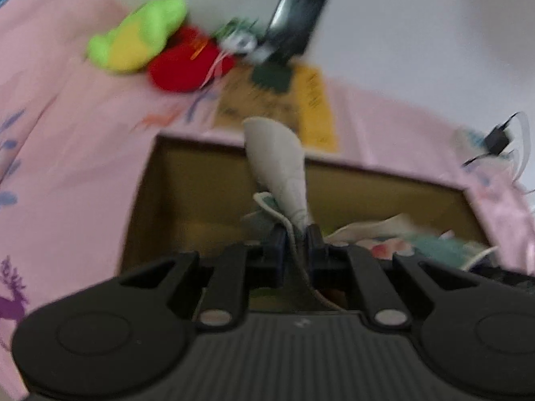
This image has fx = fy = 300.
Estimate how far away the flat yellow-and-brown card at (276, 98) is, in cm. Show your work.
True span ≈ 17.9 cm
Opposite edges: (223, 87), (331, 111)
Span in pixels = √((331 − 223)² + (111 − 87)²) = 111 px
Depth = focal length × true span / span in pixels = 300 × 17.9 / 111 = 48.4 cm
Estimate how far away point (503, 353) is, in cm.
4.1
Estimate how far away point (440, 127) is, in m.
0.656
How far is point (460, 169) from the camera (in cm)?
55.9
